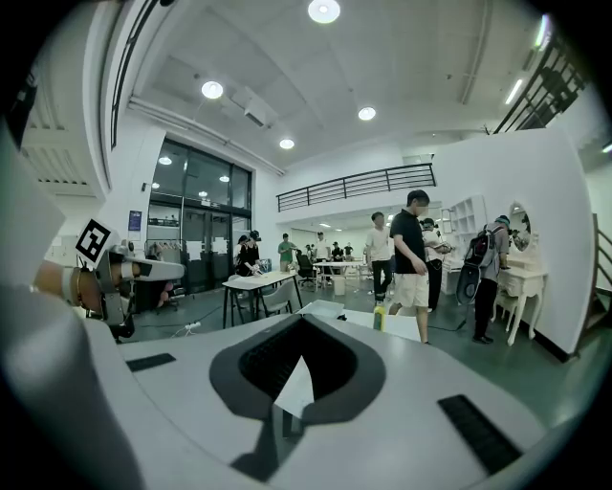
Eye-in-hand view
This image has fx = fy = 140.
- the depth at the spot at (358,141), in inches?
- approximately 198.5 in
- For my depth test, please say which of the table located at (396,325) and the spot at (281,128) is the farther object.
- the spot at (281,128)
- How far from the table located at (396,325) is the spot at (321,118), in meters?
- approximately 6.487 m
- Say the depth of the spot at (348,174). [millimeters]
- approximately 5195 mm
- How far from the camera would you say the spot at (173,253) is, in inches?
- approximately 126.7 in
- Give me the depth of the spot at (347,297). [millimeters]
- approximately 3261 mm
